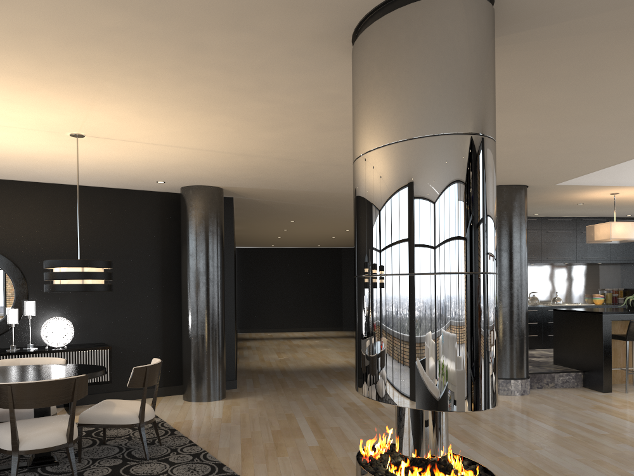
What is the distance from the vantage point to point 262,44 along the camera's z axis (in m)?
3.11

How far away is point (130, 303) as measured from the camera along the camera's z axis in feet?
23.7

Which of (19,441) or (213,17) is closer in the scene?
(213,17)

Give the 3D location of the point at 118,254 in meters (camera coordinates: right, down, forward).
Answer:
(-2.55, 0.22, 7.21)

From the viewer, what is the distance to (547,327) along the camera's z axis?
10.5 meters

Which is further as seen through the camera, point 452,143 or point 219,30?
point 219,30

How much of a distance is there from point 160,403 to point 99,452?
2142mm

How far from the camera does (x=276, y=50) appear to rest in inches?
126

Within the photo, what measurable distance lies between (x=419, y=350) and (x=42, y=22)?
239cm

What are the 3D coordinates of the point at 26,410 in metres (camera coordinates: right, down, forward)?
(-2.44, 1.45, 4.59)

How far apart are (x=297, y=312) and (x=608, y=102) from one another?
575 inches

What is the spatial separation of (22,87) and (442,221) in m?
2.91

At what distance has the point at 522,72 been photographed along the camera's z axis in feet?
11.6

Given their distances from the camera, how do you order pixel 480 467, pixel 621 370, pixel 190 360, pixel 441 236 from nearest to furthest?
pixel 441 236
pixel 480 467
pixel 190 360
pixel 621 370

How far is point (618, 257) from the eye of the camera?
10.8 meters

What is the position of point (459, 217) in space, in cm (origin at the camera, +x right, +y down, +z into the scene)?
(61, -9, 240)

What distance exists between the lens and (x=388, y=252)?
2556 millimetres

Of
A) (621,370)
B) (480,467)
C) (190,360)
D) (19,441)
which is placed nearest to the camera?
(480,467)

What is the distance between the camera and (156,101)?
4.01m

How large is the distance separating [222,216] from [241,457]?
3543 millimetres

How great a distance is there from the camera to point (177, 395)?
7.40 meters

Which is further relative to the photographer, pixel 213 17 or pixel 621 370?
pixel 621 370

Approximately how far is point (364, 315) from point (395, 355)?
0.30m
